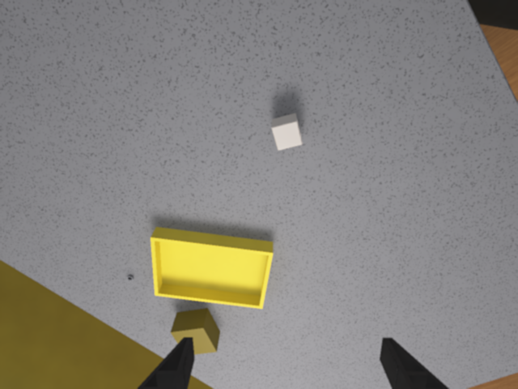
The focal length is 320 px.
Among the tray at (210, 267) and the cube at (286, 131), the end effector's fingertips are closer to the cube.
Among the spot at pixel (295, 75) and the spot at pixel (500, 194), the end effector's fingertips are closer to the spot at pixel (295, 75).
From the end effector fingertips to the spot at pixel (44, 127) it is 425 mm.
